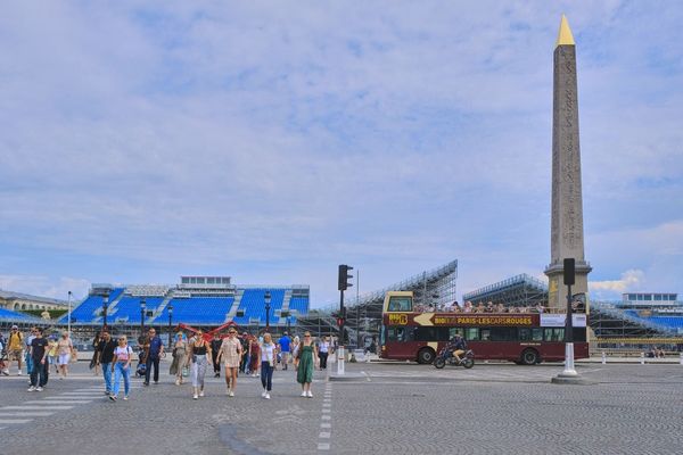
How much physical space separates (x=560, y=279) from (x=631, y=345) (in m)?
34.5

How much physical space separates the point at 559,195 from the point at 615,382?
2055 cm

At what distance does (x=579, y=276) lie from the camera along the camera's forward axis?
48.8 metres

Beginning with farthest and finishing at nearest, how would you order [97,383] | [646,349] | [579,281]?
[646,349] > [579,281] > [97,383]

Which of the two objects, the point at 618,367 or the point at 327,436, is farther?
the point at 618,367

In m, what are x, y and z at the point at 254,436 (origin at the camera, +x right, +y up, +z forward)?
(-1.35, -3.24, 11.57)

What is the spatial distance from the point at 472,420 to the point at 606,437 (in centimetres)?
279

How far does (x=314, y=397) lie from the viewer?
62.7 feet

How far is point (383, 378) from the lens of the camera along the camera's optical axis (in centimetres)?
2834

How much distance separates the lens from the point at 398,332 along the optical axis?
4319 centimetres

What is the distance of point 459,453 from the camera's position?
1015cm

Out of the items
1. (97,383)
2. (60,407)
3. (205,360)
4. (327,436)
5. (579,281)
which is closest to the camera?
(327,436)

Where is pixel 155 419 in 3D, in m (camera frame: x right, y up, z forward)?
(-3.44, -3.54, 13.79)

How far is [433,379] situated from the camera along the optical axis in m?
27.8

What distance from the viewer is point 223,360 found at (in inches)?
752

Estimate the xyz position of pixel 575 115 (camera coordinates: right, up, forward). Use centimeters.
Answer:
(1458, 699, 4653)

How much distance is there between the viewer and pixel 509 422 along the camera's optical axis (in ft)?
45.0

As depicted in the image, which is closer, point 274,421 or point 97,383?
point 274,421

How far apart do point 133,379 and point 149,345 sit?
3354 millimetres

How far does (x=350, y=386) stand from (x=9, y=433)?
13.4 meters

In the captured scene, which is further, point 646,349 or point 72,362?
point 646,349

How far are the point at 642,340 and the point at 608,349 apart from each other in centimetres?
747

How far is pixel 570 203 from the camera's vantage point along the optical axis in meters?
46.4
